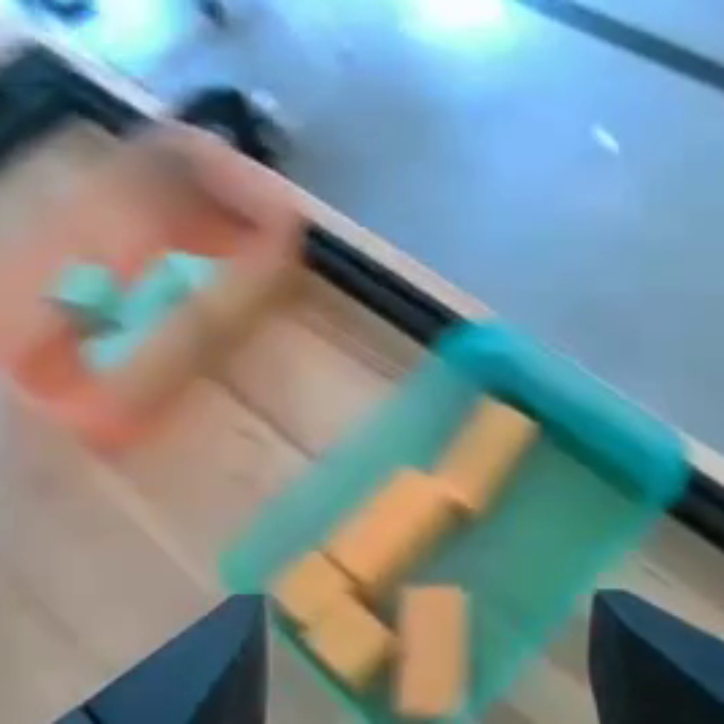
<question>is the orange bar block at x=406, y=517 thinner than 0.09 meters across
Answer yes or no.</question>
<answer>Yes.</answer>
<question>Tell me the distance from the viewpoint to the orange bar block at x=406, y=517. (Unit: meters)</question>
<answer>0.428 meters.</answer>
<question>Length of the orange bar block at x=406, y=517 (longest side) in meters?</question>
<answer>0.063 meters.</answer>
